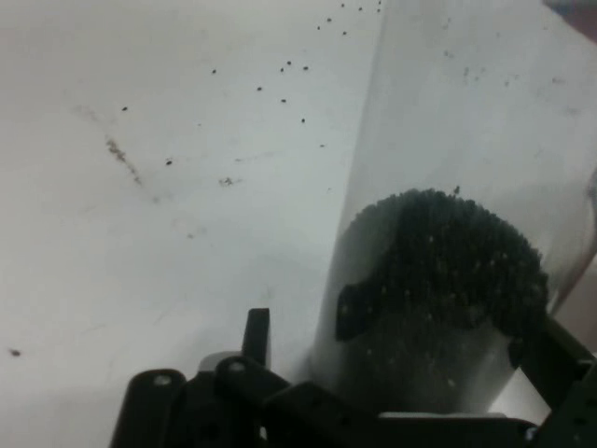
What distance is the point at column 252, row 110 from the camera at, in cm? A rough figure will do.
34
What distance separates the point at column 58, row 217 from the camera, in cm? A rough figure will do.
26
What is the depth value of the point at column 103, row 215, in cm? A rough figure will do.
26
What distance separates the point at column 596, row 294 from the point at column 230, row 211, in cm? A rough figure will do.
17
Which one is more in the foreground, the point at column 240, row 301 or the point at column 246, row 145?
point at column 240, row 301
Give me the depth of the point at column 230, row 211. In cm, please. A rough figure will do.
27
How much distance separates the camera from the point at column 596, row 294, in cm? A rough figure will do.
26
